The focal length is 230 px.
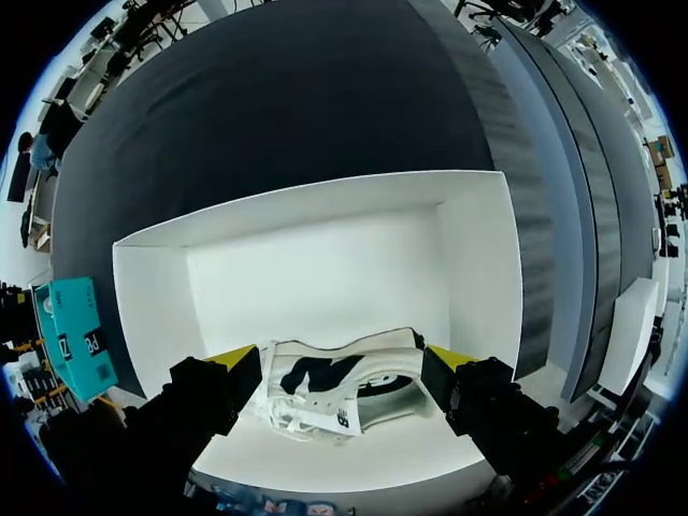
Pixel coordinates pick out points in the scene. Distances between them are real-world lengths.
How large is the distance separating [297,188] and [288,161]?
175 mm

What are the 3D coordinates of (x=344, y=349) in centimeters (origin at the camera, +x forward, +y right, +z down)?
(27.7, 0.3, 11.1)

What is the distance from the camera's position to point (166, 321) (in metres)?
0.22

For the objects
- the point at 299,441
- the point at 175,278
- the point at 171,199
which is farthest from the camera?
the point at 171,199

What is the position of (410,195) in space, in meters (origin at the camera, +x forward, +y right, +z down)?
(0.201, 0.064, -0.064)

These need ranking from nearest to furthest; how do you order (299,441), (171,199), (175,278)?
(299,441) → (175,278) → (171,199)

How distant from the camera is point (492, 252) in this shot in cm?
16.9

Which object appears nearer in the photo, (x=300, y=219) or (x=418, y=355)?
(x=418, y=355)

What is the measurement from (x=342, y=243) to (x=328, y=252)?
20 millimetres

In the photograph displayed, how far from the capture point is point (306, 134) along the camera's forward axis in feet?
0.91

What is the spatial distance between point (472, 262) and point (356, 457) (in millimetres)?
244

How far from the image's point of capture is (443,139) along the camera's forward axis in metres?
0.27

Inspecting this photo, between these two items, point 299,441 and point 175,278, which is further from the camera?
point 175,278

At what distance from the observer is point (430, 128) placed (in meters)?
0.27

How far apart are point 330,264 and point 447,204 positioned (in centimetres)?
16.2

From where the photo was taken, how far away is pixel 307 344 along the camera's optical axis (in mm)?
284

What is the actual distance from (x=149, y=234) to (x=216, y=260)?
0.13 m

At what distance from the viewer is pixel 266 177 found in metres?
0.28

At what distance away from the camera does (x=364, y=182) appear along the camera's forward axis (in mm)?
143

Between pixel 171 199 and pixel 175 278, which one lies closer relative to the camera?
pixel 175 278

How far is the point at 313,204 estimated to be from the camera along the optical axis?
0.622 ft

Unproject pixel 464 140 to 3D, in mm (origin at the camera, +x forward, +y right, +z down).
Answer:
(272, 187, -188)

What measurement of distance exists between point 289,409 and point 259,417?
0.04m
